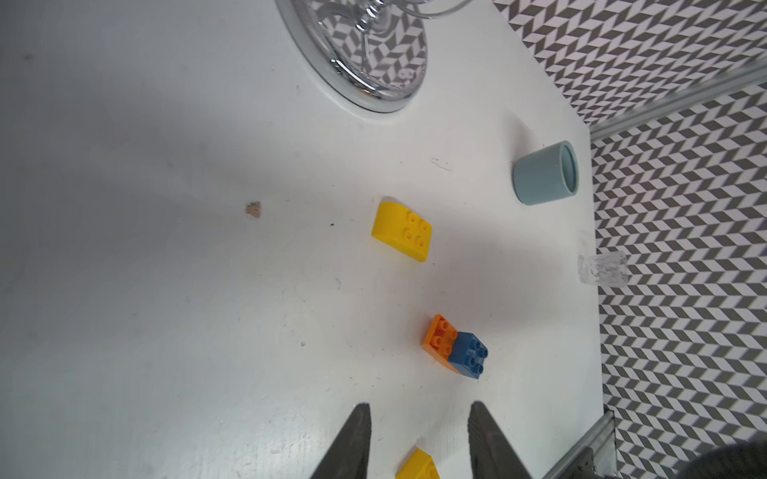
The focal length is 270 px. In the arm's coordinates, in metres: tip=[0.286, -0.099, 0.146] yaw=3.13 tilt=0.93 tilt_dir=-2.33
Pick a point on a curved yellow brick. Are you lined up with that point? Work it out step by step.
Curved yellow brick: pixel (402, 232)
Going straight down, the gripper lands at: (280, 353)
Gap right in the image ≈ 0.097 m
Gap up in the image ≈ 0.093 m
Image right, in the arm's axes = (cos(yaw), sin(yaw)) = (cos(3.13), sin(3.13)) = (-1.000, 0.012)
Image up, in the arm's axes = (-sin(yaw), cos(yaw)) = (-0.012, -1.000)
Move = gap right × image right + gap up × image up = 0.097 × (-1.000, 0.012) + 0.093 × (-0.012, -1.000) = (-0.098, -0.092) m
New position = tip + move = (0.286, -0.099) + (-0.098, -0.092) = (0.188, -0.191) m
Length of the move = √((-0.098)² + (-0.092)²) = 0.134 m
Lined up (within 0.02 m)? 0.134 ≥ 0.02, so no
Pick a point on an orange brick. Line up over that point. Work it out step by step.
Orange brick: pixel (438, 339)
Going straight down, the gripper lands at: (280, 353)
Gap right in the image ≈ 0.145 m
Gap up in the image ≈ -0.002 m
Image right, in the arm's axes = (cos(yaw), sin(yaw)) = (cos(3.13), sin(3.13)) = (-1.000, 0.012)
Image up, in the arm's axes = (-sin(yaw), cos(yaw)) = (-0.012, -1.000)
Move = gap right × image right + gap up × image up = 0.145 × (-1.000, 0.012) + (-0.002) × (-0.012, -1.000) = (-0.145, 0.004) m
New position = tip + move = (0.286, -0.099) + (-0.145, 0.004) = (0.141, -0.095) m
Length of the move = √((-0.145)² + 0.004²) = 0.145 m
Lined up to begin with (within 0.02 m)? 0.145 ≥ 0.02, so no
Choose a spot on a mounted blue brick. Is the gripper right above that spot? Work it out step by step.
Mounted blue brick: pixel (468, 354)
Going straight down, the gripper lands at: (280, 353)
Gap right in the image ≈ 0.169 m
Gap up in the image ≈ -0.016 m
Image right, in the arm's axes = (cos(yaw), sin(yaw)) = (cos(3.13), sin(3.13)) = (-1.000, 0.012)
Image up, in the arm's axes = (-sin(yaw), cos(yaw)) = (-0.012, -1.000)
Move = gap right × image right + gap up × image up = 0.169 × (-1.000, 0.012) + (-0.016) × (-0.012, -1.000) = (-0.169, 0.018) m
New position = tip + move = (0.286, -0.099) + (-0.169, 0.018) = (0.117, -0.081) m
Length of the move = √((-0.169)² + 0.018²) = 0.170 m
Lined up (within 0.02 m)? 0.170 ≥ 0.02, so no
